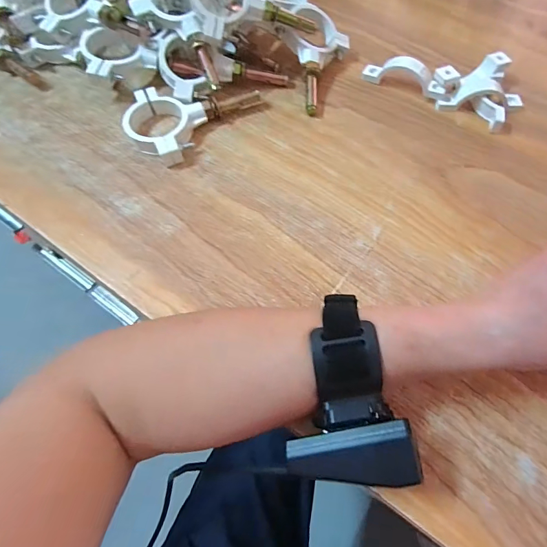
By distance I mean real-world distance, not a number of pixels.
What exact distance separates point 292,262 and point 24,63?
36.2 cm

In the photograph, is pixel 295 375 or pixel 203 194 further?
pixel 203 194

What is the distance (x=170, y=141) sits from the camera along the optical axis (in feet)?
1.124

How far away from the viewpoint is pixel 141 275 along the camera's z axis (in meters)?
0.309

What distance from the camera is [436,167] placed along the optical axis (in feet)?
1.091

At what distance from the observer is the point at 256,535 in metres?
0.454

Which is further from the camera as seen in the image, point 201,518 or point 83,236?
point 201,518

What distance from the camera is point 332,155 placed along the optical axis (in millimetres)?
343

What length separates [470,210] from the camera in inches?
12.14

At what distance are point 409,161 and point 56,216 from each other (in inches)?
12.05

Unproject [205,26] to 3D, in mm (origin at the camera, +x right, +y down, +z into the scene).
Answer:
(-62, -231, 344)

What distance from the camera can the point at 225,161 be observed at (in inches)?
13.84

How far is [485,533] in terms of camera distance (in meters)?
0.225

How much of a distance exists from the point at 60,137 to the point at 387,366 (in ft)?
1.165

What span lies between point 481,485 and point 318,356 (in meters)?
0.130

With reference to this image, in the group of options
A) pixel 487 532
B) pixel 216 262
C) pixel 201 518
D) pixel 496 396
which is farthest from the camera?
pixel 201 518

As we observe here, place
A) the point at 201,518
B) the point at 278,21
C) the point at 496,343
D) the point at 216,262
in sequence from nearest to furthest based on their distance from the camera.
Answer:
the point at 496,343, the point at 216,262, the point at 278,21, the point at 201,518

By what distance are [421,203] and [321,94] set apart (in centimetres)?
16.4

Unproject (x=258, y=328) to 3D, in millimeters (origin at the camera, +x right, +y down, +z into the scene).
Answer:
(-6, 28, 222)

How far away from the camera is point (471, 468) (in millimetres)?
237

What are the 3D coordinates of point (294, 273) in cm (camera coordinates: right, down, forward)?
(1.8, -0.2, 29.9)

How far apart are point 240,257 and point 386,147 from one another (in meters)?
0.173

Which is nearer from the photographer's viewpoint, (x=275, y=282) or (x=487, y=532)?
(x=487, y=532)
